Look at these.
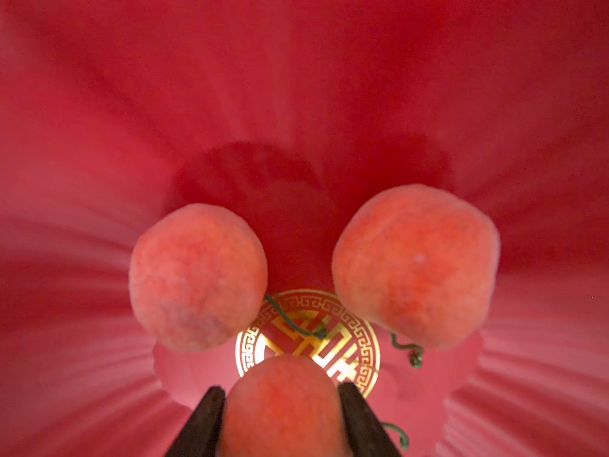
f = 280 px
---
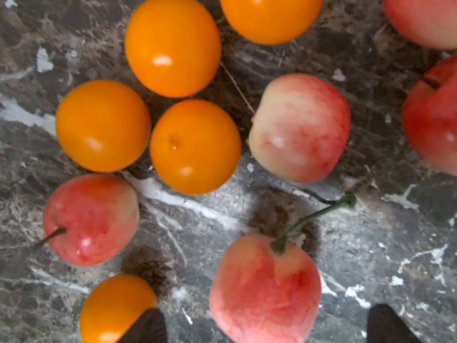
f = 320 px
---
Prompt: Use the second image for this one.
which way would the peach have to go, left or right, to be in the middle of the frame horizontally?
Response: left

